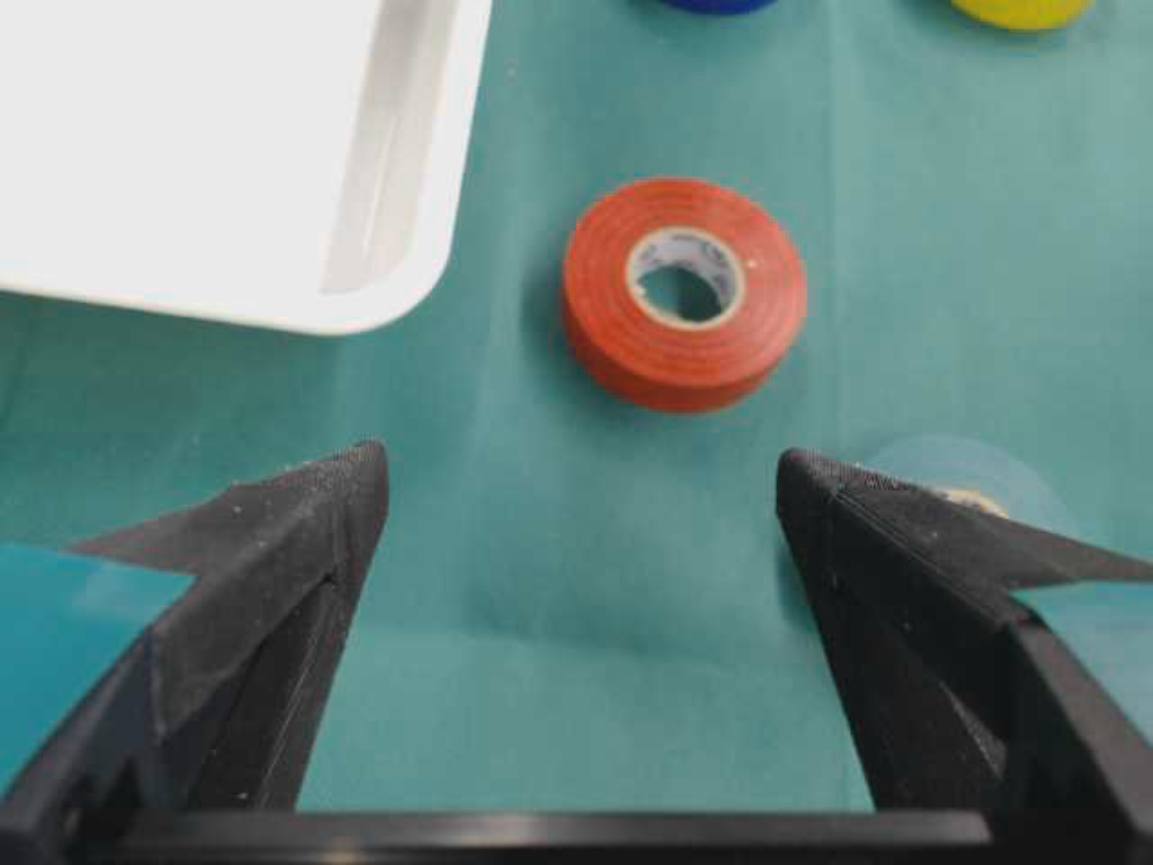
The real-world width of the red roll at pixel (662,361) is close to 2.8 inches.
